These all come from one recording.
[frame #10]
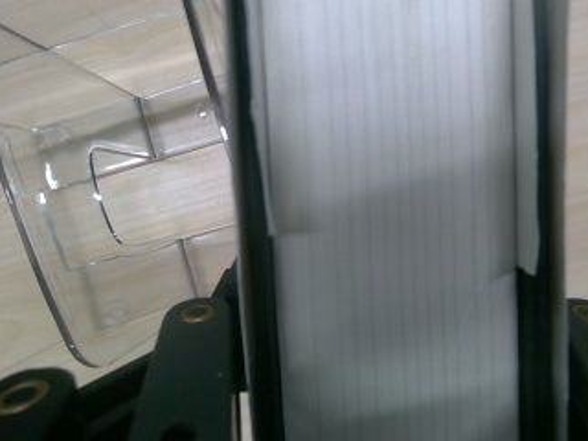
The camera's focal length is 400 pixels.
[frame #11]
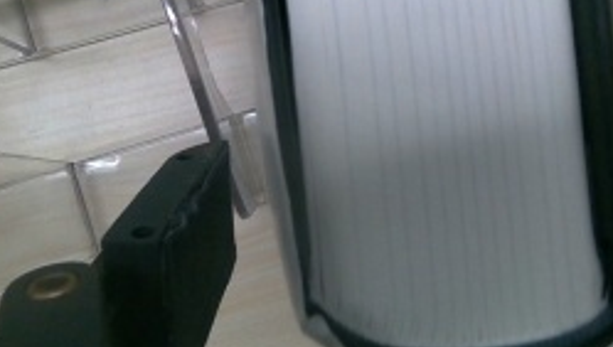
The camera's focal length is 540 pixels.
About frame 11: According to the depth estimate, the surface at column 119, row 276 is 7 cm from the camera.
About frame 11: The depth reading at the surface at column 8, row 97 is 26 cm.
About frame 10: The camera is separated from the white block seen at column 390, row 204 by 6 cm.
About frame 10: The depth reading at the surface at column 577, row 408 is 6 cm.
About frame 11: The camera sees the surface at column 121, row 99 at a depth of 26 cm.
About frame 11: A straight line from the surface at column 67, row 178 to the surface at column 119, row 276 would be 21 cm long.
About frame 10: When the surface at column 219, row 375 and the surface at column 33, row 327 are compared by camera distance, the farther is the surface at column 33, row 327.
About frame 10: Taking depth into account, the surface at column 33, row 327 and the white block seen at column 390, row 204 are 30 cm apart.
